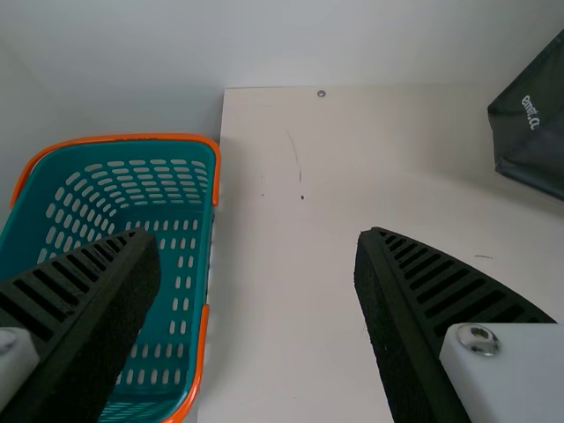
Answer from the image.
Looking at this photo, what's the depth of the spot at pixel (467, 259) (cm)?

45.0 centimetres.

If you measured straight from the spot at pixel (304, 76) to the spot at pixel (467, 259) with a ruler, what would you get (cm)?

Looks like 38.1 centimetres.

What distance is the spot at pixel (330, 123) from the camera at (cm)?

Close to 56.0 centimetres.

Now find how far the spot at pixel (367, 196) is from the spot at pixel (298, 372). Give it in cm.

That's roughly 25.1 centimetres.

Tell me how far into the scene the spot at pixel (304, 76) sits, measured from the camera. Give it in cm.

I'd say 58.4 centimetres.

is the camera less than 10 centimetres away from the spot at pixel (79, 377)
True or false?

true

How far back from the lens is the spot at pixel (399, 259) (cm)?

It's about 10.2 centimetres away.

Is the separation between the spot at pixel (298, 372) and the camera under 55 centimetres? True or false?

true

